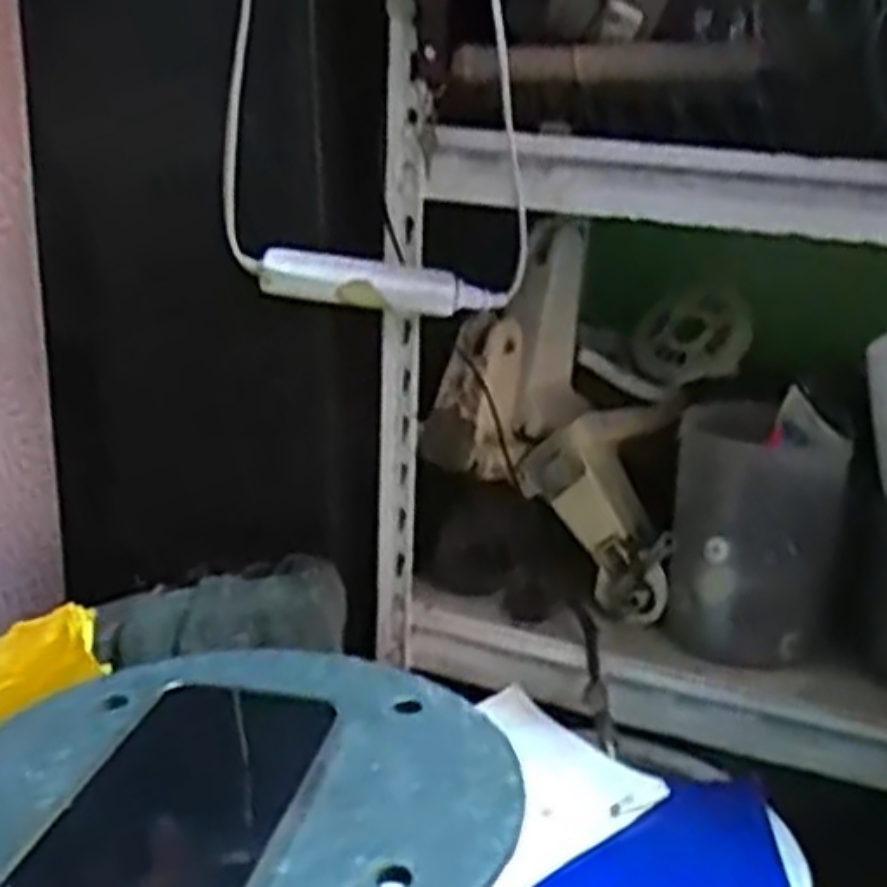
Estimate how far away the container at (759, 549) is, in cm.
93.9
